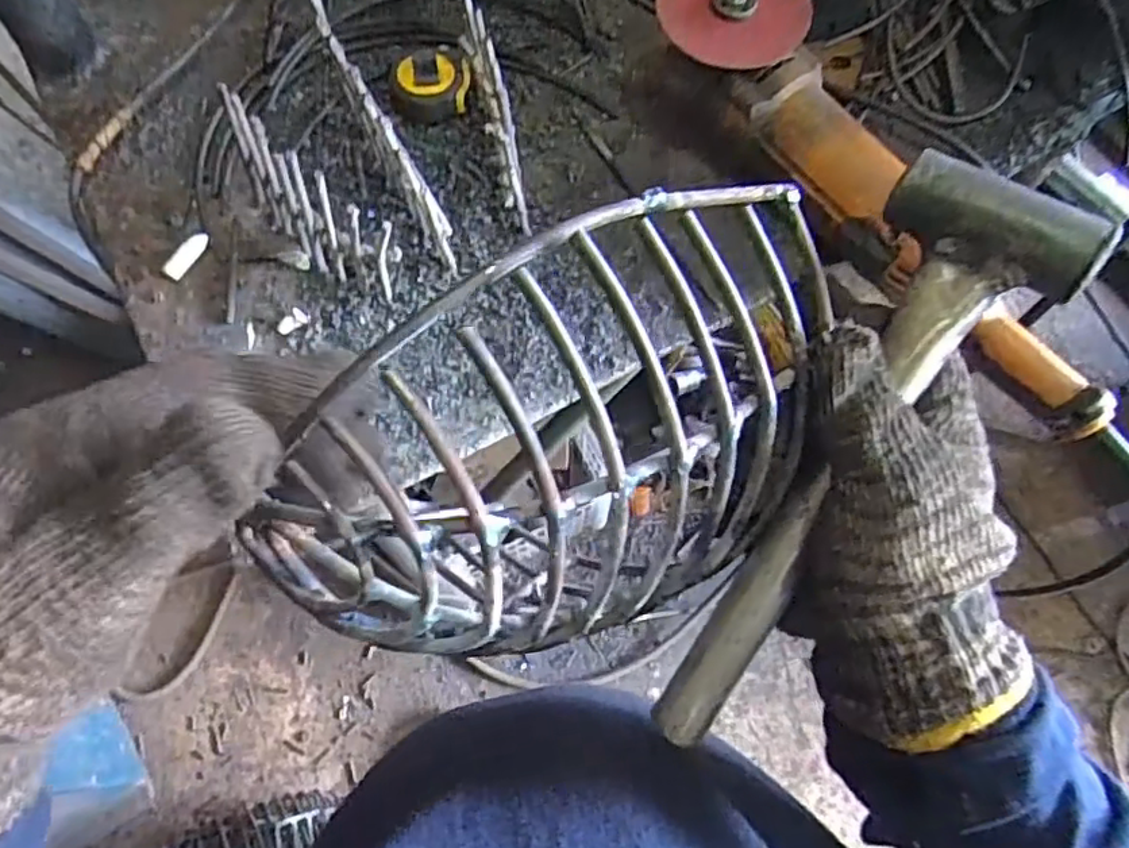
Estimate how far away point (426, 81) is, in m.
0.55
